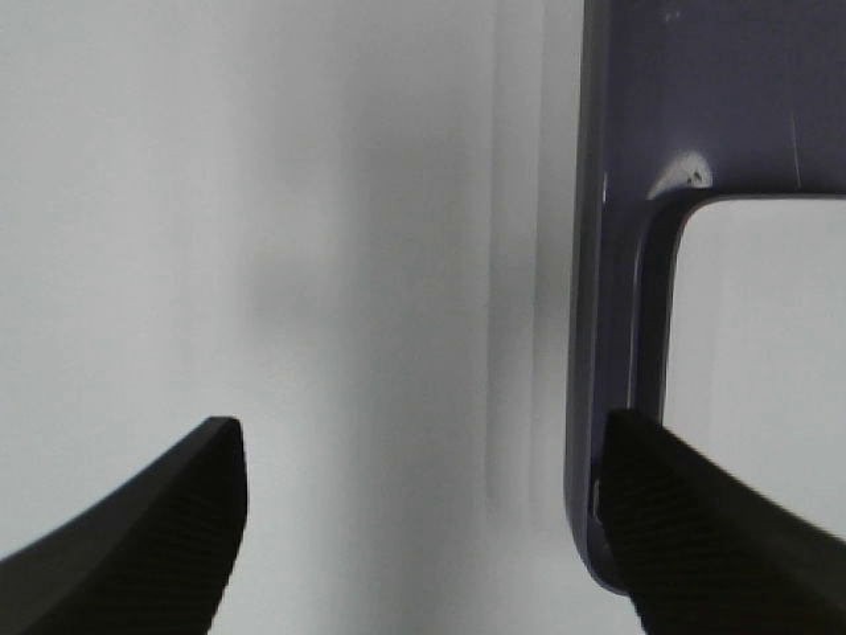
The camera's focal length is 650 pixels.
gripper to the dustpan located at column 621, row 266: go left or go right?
Right.
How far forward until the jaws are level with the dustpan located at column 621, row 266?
0.141m.
